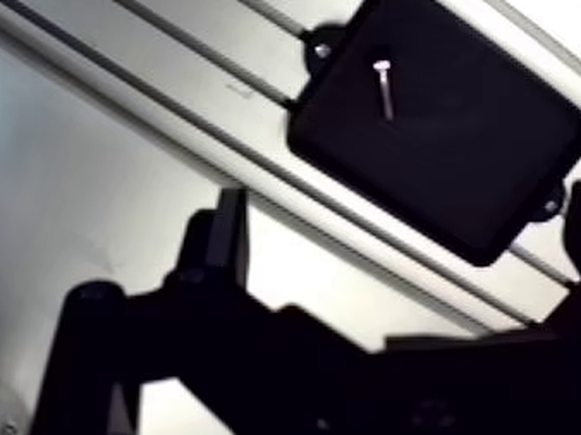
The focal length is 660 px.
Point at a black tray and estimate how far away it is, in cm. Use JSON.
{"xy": [480, 164], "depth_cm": 49.4}
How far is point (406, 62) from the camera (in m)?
0.472
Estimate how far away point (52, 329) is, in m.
0.554
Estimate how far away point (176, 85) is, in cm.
49.0
